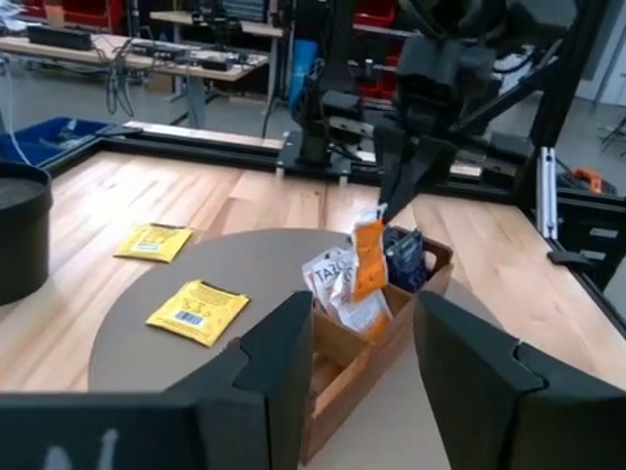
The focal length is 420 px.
Would the hand remain short of the white sachet located at [334, 277] following a 10 cm forward move along its axis?
(A) Yes (B) No
A
